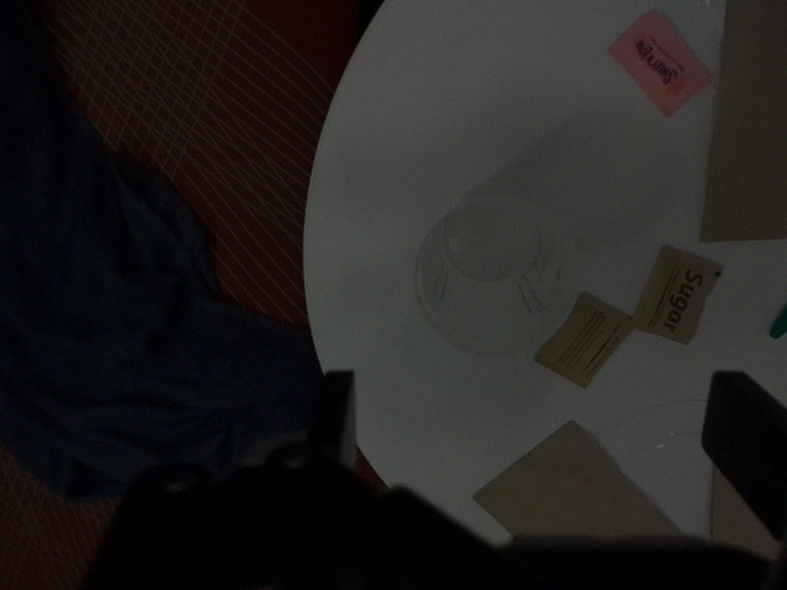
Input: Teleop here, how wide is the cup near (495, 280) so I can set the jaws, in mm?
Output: I'd say 118 mm.
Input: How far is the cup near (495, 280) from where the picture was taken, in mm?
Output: Maybe 476 mm.
